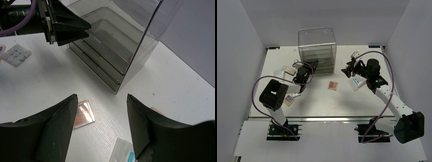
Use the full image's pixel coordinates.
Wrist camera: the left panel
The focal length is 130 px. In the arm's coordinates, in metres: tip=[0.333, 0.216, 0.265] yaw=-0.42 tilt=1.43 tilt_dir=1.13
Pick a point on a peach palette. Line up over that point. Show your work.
Peach palette: pixel (84, 115)
Going straight down, the gripper lands at: (92, 135)
Offset right in the picture: about -0.027 m
Offset up in the picture: about 0.053 m
Picture right, in the arm's axes = (cos(yaw), sin(yaw)) = (cos(-0.42), sin(-0.42)) = (0.913, -0.408)
Picture up, in the arm's axes = (-sin(yaw), cos(yaw)) = (0.408, 0.913)
Move = offset right * picture right + offset up * picture up = -0.027 * (0.913, -0.408) + 0.053 * (0.408, 0.913) = (-0.003, 0.059) m
New position = tip + move = (0.333, 0.216) + (-0.003, 0.059) = (0.330, 0.275) m
Distance to move = sqrt((-0.003)^2 + 0.059^2) = 0.059 m
Lined up before the move (within 0.02 m)? 0.059 >= 0.02, so no
